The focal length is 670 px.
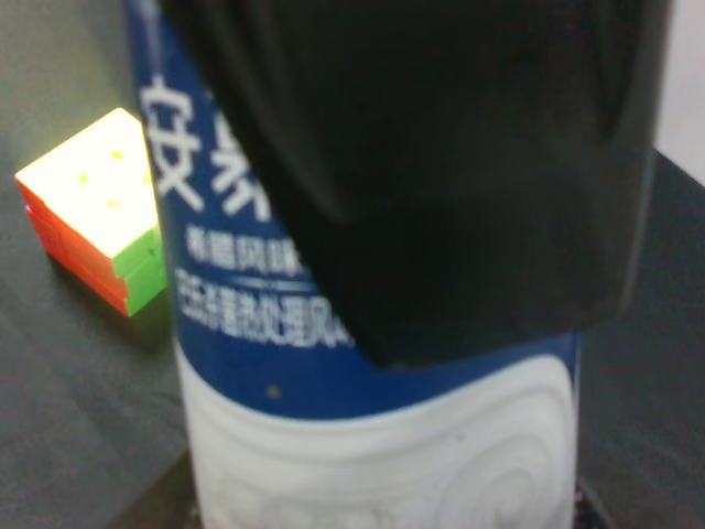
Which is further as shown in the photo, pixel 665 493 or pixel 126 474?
pixel 665 493

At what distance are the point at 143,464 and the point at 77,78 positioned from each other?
228mm

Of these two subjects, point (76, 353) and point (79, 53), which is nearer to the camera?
point (76, 353)

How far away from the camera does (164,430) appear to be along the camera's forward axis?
29.4 centimetres

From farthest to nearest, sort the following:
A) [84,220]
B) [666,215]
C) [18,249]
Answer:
1. [666,215]
2. [18,249]
3. [84,220]

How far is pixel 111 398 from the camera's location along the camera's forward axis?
29.7 cm

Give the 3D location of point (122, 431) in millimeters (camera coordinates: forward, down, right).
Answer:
(290, 71, -100)

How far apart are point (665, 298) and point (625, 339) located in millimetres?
46

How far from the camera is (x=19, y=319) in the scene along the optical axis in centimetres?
30.7

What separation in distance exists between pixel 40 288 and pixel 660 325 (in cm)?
33.2

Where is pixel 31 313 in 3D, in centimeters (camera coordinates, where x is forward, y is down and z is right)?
(31.0, 2.2, -14.8)

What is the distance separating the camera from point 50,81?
0.38 meters

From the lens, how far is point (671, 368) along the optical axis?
375 millimetres

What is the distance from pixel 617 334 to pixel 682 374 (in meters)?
0.04

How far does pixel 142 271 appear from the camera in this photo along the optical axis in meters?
0.30

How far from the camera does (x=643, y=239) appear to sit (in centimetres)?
42.3

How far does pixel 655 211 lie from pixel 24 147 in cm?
37.9

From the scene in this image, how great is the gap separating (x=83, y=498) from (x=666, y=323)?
12.54 inches

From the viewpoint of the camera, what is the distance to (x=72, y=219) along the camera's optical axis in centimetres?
27.5

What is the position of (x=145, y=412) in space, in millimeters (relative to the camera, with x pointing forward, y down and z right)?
(296, 65, -92)

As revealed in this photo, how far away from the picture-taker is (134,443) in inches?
11.37

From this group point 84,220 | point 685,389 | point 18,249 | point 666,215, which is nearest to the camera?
point 84,220

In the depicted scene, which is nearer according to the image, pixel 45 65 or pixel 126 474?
pixel 126 474
